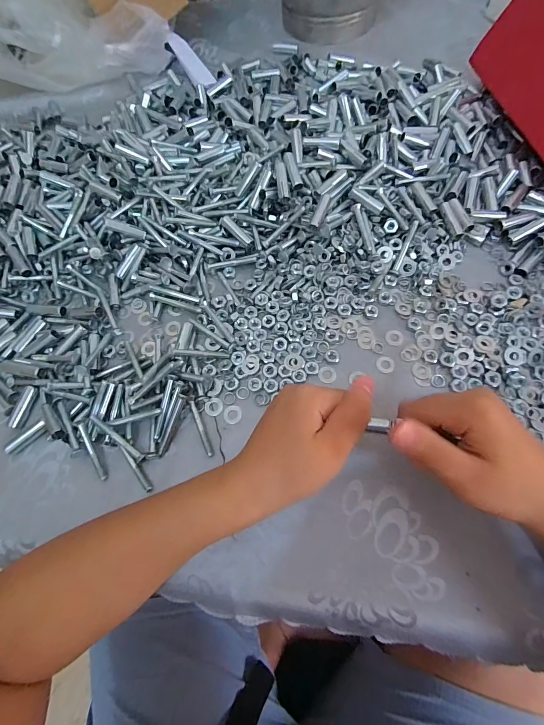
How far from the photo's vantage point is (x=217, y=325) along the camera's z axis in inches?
13.09

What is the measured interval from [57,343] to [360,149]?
376 mm

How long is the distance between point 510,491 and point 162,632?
388mm

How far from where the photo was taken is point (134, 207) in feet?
1.201

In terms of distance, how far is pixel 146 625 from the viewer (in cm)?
38.1

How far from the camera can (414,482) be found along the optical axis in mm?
271

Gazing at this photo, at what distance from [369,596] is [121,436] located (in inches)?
9.12

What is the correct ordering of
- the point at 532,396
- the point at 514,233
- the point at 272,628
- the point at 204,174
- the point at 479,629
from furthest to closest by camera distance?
the point at 272,628 → the point at 204,174 → the point at 514,233 → the point at 532,396 → the point at 479,629

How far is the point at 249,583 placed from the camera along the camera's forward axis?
0.842 ft

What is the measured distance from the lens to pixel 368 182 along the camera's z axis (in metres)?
0.365

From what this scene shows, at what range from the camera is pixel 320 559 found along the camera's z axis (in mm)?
257

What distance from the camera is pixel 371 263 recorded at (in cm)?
33.9

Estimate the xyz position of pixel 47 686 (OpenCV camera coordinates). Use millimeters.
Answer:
(-155, 223, 235)

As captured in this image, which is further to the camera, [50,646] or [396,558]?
[396,558]

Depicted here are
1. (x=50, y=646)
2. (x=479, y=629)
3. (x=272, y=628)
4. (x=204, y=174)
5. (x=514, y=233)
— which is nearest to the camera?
(x=50, y=646)

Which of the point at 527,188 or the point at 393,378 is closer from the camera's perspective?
the point at 393,378

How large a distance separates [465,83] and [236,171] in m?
0.327

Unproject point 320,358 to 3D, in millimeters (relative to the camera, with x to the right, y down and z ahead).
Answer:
(45, -4, 317)

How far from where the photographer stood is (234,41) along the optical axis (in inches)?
21.51

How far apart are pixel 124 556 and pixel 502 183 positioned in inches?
19.04

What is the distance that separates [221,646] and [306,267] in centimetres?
43.5

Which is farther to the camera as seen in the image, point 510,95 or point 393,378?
point 510,95

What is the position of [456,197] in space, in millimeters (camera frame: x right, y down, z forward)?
(192, -171, 354)
